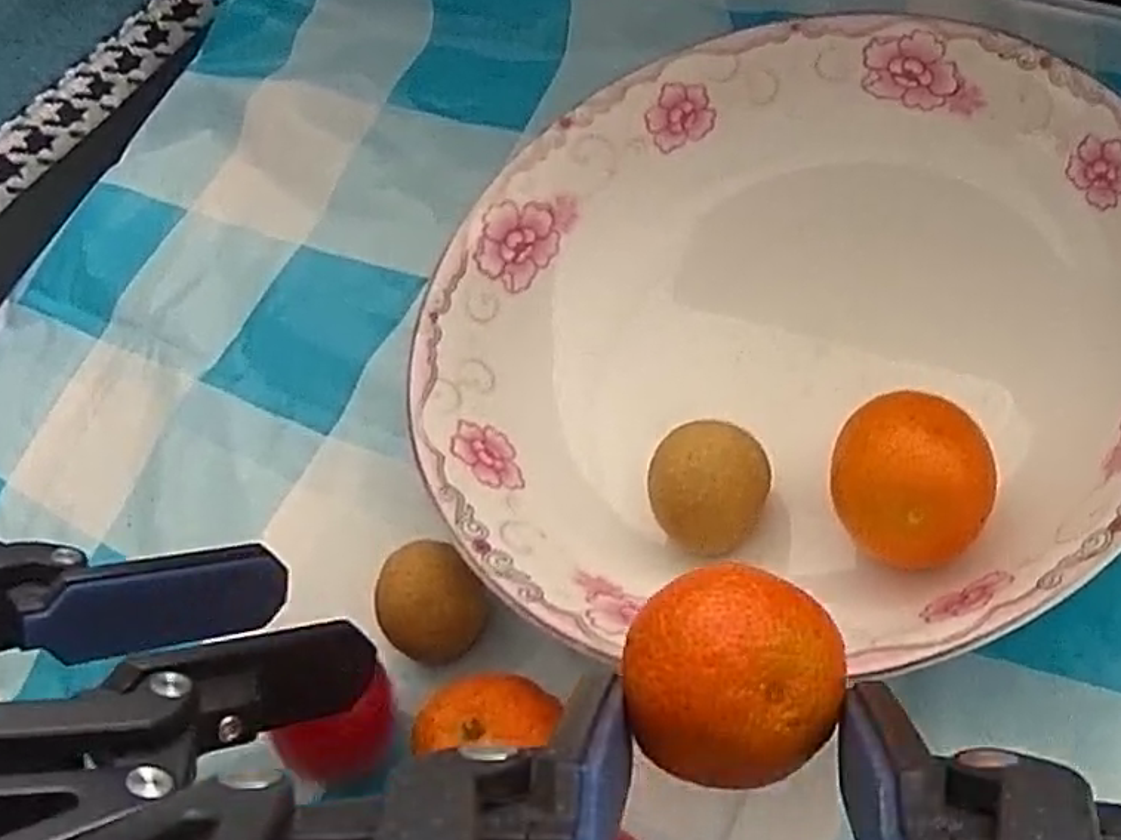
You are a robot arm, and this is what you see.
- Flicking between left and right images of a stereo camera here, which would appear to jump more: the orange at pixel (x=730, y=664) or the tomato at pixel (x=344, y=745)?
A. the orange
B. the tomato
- A
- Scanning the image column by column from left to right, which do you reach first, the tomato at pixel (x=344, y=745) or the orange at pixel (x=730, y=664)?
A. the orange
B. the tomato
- B
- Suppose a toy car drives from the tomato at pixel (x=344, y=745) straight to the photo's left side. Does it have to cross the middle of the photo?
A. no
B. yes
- A
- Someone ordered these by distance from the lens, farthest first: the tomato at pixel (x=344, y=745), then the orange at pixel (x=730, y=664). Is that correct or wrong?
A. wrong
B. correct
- B
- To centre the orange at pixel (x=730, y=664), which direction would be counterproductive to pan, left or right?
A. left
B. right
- A
